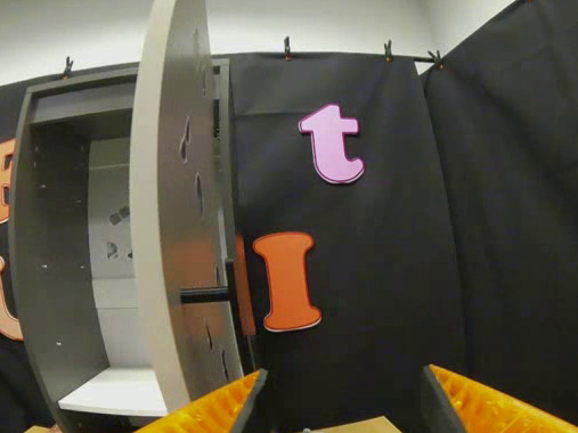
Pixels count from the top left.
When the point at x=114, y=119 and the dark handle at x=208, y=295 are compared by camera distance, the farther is the point at x=114, y=119.
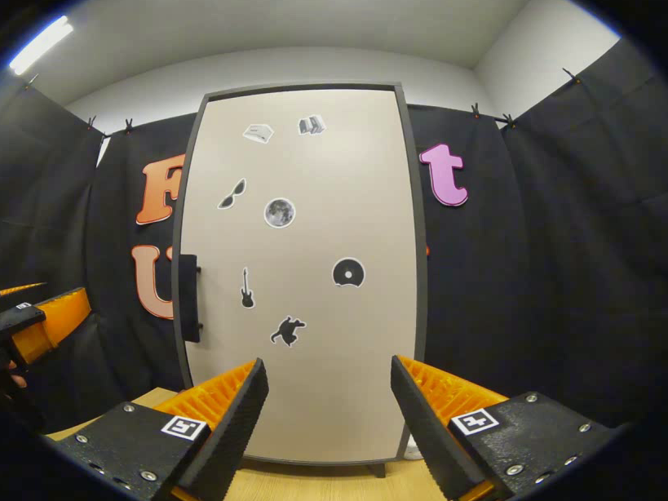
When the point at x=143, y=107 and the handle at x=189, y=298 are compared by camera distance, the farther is the point at x=143, y=107.
